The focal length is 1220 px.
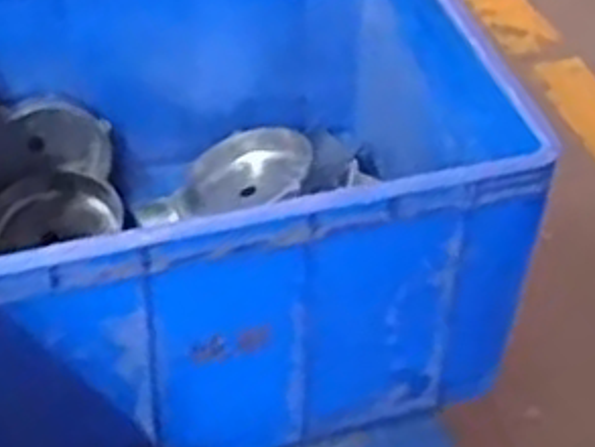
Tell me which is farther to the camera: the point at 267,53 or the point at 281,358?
the point at 267,53

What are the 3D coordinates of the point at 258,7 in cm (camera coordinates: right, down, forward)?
(-4.0, -22.4, 125.4)

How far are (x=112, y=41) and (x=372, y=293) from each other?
419 millimetres

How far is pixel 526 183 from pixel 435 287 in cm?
13.6

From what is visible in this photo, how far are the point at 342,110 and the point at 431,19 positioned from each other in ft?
0.923

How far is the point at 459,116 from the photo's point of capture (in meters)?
1.065

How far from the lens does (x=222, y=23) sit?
1.261 meters

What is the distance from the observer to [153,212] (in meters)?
1.244

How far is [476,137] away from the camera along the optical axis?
40.84 inches

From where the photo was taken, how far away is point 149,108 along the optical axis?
4.284 feet

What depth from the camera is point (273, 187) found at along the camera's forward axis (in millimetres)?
1264

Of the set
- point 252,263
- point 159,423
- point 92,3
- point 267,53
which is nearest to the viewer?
point 252,263

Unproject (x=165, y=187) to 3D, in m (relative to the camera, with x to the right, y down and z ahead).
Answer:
(-0.144, -0.039, 1.335)

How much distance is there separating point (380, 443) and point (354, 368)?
0.270ft

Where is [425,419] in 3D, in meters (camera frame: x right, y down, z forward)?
(0.115, 0.176, 1.101)

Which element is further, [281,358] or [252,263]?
[281,358]

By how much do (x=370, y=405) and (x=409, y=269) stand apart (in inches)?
6.12

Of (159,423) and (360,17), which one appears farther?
(360,17)

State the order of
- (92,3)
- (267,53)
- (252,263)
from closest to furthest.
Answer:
(252,263), (92,3), (267,53)

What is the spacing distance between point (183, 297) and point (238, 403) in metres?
0.160

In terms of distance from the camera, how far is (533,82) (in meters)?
1.932

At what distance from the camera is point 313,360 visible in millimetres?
1028

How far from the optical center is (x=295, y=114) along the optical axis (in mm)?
1371
